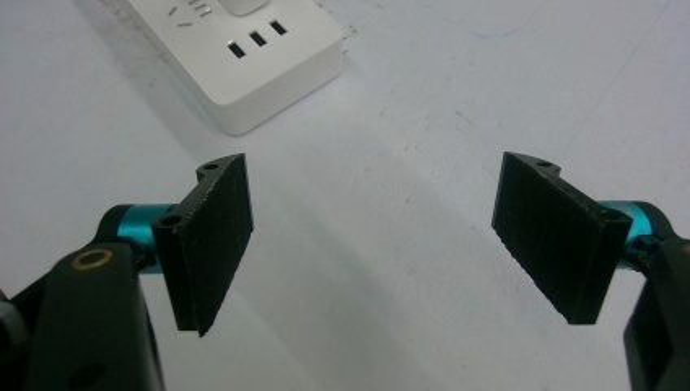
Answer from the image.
(1) Checking: how far is pixel (80, 263) from my camera right now in inches? Roughly is fine. Format: JSON
Solution: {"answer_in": 3}
(2) Estimate how far from the lens pixel (314, 342) is. Report lengths in inches. Roughly is fine. Format: JSON
Solution: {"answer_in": 6}
(3) Which one is closer to the lens, pixel (689, 189) or pixel (632, 258), in this image? Format: JSON
Solution: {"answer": "pixel (632, 258)"}
(4) What's nearer the camera in this picture, pixel (69, 165) or pixel (145, 57)? Format: JSON
Solution: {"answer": "pixel (69, 165)"}
(5) What's the range from the camera to pixel (462, 261) in inches? Roughly is fine. Format: JSON
Solution: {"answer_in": 7}
